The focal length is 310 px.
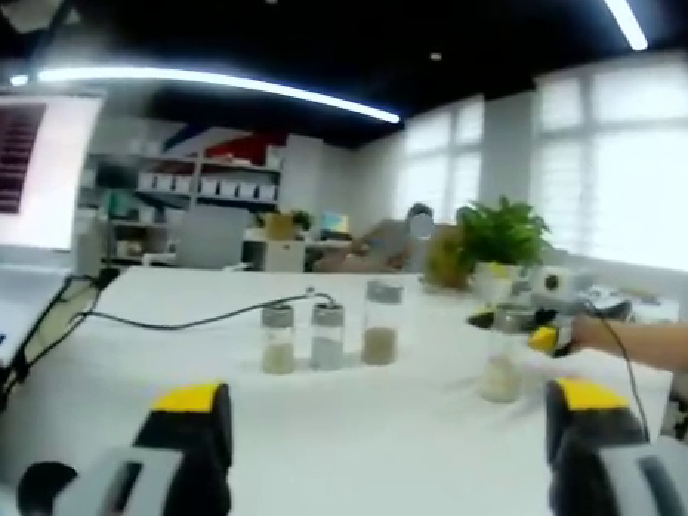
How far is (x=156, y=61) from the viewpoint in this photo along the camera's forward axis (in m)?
2.625

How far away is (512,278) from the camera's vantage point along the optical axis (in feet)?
3.090

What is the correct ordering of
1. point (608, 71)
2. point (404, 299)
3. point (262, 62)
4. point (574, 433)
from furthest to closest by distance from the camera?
point (262, 62)
point (608, 71)
point (404, 299)
point (574, 433)

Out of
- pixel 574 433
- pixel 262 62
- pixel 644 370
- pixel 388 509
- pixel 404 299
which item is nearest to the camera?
pixel 574 433

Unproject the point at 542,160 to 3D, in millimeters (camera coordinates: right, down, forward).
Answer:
(1775, -898, 2290)

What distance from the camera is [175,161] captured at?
440.7cm

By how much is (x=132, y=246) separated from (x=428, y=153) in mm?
4692

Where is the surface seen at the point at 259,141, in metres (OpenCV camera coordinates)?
(-1.514, -1.994, 4.979)

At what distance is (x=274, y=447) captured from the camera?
0.802ft

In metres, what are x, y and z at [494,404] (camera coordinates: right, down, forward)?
(0.184, 0.189, 0.327)

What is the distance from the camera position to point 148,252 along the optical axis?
4.324 metres

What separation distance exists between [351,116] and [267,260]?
10.486 feet

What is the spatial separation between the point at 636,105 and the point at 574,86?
0.661 metres

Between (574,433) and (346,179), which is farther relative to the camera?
(346,179)

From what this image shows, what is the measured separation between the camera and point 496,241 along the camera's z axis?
3.144 ft

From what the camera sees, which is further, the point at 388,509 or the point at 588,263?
the point at 588,263

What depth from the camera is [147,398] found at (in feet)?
0.891

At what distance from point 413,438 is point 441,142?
388.6 cm

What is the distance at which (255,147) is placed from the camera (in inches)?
195.23

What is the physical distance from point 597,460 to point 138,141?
578.7cm

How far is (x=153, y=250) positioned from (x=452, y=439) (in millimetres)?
5227

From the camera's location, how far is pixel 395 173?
14.765ft

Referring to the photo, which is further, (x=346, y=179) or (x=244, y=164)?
(x=346, y=179)
